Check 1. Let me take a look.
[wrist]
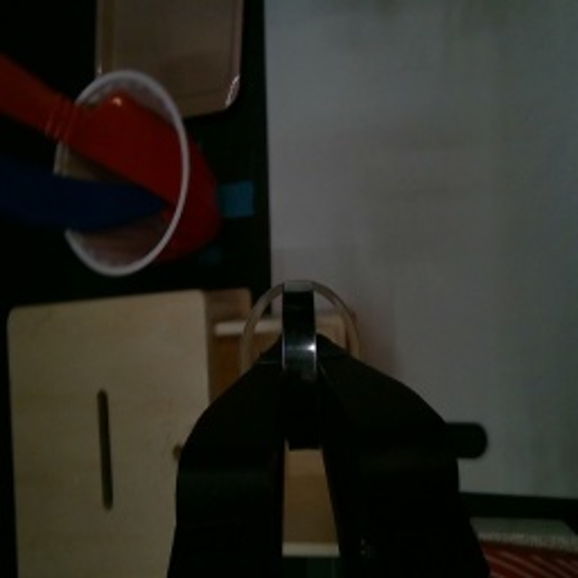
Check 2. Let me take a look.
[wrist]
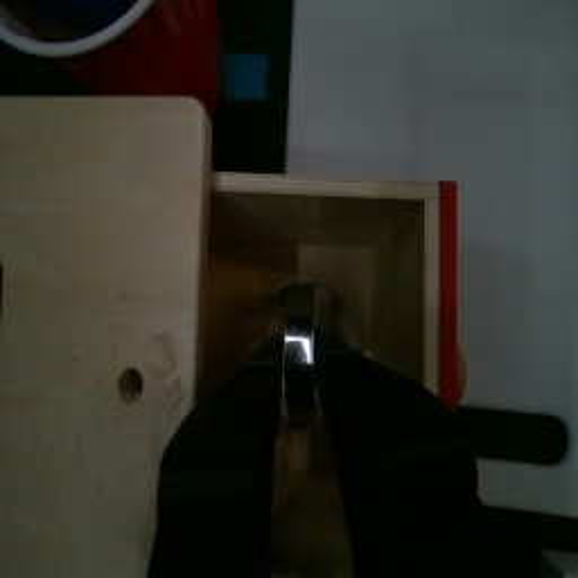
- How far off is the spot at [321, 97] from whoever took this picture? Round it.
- That's 21 cm.
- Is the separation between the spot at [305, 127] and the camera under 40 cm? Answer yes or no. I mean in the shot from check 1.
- Yes
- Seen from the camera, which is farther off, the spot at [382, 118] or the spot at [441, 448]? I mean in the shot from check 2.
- That's the spot at [382, 118].
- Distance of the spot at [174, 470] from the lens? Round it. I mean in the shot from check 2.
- Roughly 7 cm from the viewpoint.
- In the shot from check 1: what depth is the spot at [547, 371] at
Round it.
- It's about 23 cm away.
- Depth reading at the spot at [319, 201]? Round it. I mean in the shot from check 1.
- It's 26 cm away.
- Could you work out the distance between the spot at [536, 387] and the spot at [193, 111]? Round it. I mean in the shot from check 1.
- Roughly 29 cm in a straight line.
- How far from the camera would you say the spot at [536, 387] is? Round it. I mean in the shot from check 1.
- Depth: 24 cm.
